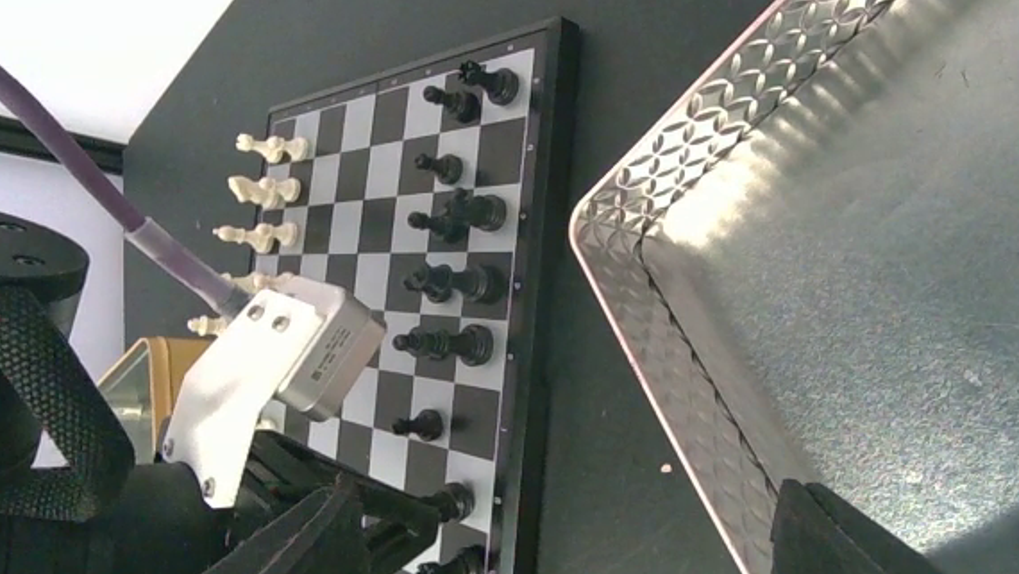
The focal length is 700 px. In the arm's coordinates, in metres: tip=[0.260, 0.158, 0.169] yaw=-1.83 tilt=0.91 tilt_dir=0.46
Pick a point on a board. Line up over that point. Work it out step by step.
Board: at (367, 127)
Where the gripper would land: (905, 457)
Gap right in the picture ≈ -0.274 m
Gap up in the picture ≈ 0.179 m
Picture right, in the arm's axes = (cos(yaw), sin(yaw)) = (cos(-1.83), sin(-1.83)) = (-0.256, -0.967)
Picture up, in the arm's axes = (-sin(yaw), cos(yaw)) = (0.967, -0.256)
Move = gap right × picture right + gap up × picture up = -0.274 × (-0.256, -0.967) + 0.179 × (0.967, -0.256) = (0.243, 0.219) m
New position = tip + move = (0.260, 0.158) + (0.243, 0.219) = (0.503, 0.377) m
Distance to move = √(0.243² + 0.219²) = 0.327 m
Lined up before moving (within 0.02 m)? 0.327 ≥ 0.02, so no
